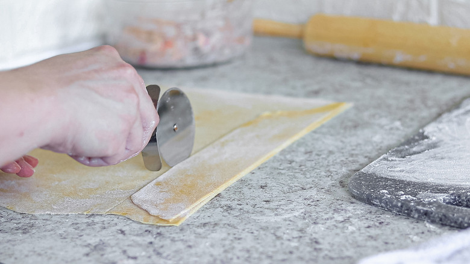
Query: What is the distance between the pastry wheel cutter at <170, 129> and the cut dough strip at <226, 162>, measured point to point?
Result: Looks like 2.1 inches.
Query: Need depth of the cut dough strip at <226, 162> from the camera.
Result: Estimated at 23.5 inches.
